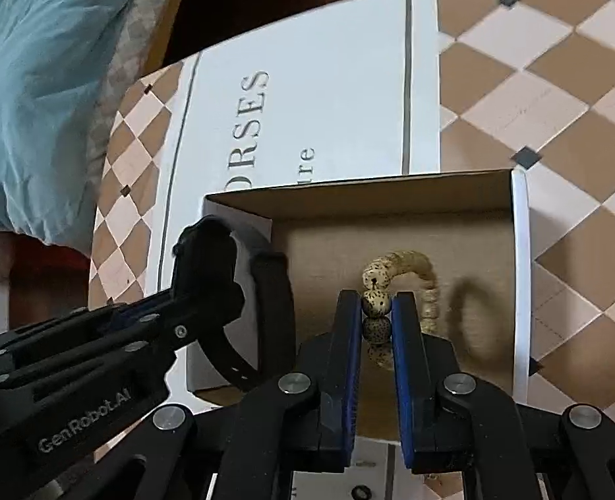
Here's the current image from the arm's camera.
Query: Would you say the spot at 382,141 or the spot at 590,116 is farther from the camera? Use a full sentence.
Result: Measured from the camera, the farther of the spot at 382,141 and the spot at 590,116 is the spot at 382,141.
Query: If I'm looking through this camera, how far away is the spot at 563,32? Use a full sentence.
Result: The spot at 563,32 appears at a camera distance of 19.4 centimetres.
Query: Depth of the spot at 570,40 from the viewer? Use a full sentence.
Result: The camera sees the spot at 570,40 at a depth of 19.1 centimetres.
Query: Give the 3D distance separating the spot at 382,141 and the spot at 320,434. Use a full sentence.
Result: The spot at 320,434 lies at a distance from the spot at 382,141 of about 21.9 centimetres.
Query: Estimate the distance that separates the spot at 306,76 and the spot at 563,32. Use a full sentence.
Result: The 3D distance between the spot at 306,76 and the spot at 563,32 comes to 19.4 centimetres.
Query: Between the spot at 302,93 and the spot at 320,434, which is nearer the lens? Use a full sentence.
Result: For the spot at 320,434 versus the spot at 302,93, closer to the camera is the spot at 320,434.
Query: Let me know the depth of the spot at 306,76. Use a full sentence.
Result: The scene depth at the spot at 306,76 is 29.7 centimetres.
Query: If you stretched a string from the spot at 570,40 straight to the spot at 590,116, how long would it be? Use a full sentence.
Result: The Euclidean distance from the spot at 570,40 to the spot at 590,116 measures 5.6 centimetres.
